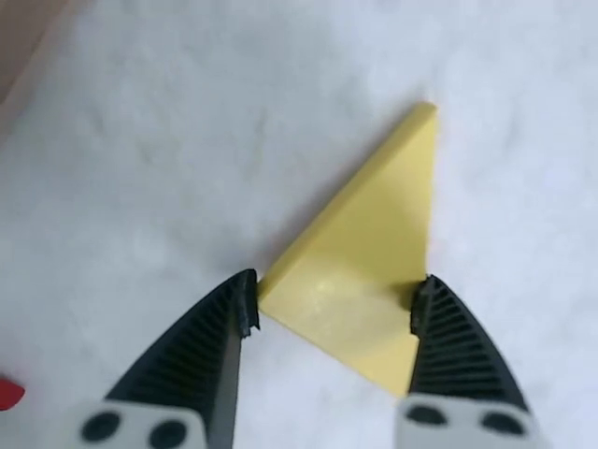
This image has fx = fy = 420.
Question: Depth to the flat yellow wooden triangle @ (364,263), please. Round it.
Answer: 11 centimeters.

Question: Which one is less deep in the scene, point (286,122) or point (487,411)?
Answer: Point (487,411).

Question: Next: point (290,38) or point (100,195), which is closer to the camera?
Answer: Point (290,38).

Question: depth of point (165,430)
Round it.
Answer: 7 centimeters.

